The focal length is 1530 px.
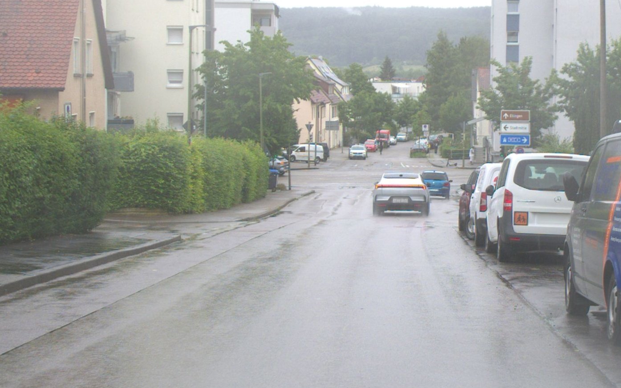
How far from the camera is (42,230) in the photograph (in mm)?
27728

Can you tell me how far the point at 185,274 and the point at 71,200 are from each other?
21.9 ft

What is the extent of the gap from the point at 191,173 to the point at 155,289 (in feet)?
92.3

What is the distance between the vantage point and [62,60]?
49.7 m

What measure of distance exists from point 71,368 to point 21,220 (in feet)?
46.9

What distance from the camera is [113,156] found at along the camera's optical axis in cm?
3207

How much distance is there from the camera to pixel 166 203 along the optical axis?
47.3 meters

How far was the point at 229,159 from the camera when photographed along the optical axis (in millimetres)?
53648

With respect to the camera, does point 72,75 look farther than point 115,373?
Yes

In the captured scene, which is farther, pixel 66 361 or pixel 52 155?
pixel 52 155

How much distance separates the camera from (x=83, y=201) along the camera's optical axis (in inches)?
1219

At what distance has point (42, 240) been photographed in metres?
27.9

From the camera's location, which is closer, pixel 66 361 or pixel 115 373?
pixel 115 373

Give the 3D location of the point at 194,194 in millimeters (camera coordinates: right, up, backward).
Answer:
(-3683, -13, -48633)

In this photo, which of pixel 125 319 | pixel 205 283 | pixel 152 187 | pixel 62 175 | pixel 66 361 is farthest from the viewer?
pixel 152 187

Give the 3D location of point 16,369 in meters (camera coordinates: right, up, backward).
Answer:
(-2.21, -1.32, -11.56)

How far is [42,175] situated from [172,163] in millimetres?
20953

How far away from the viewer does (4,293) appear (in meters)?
18.1

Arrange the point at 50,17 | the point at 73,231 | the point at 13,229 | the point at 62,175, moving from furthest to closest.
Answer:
1. the point at 50,17
2. the point at 73,231
3. the point at 62,175
4. the point at 13,229

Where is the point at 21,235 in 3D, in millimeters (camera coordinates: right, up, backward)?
(-4910, -701, -26048)

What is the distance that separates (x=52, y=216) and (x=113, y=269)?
4.62m

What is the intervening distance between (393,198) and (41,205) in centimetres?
2741

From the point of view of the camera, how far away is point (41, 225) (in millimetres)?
27729
